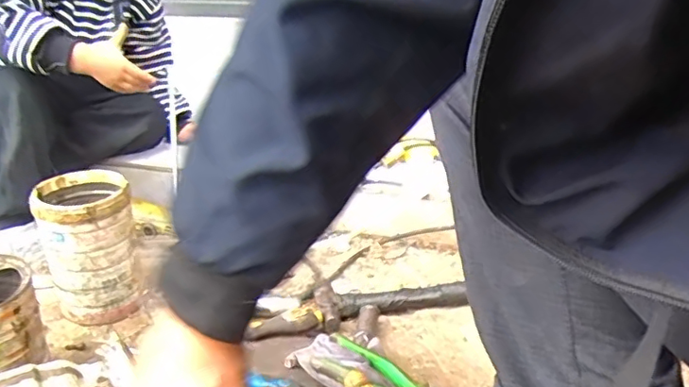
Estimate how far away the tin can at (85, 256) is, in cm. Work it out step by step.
Opposite edges: (74, 171), (100, 324)
Real size ≈ 22.7 cm
Size in pixels = √((100 − 74)² + (324 − 171)²) = 155 px
Focal length ≈ 580 px
Distance = focal length × real size ÷ size in pixels = 580 × 22.7 ÷ 155 = 84.9 cm
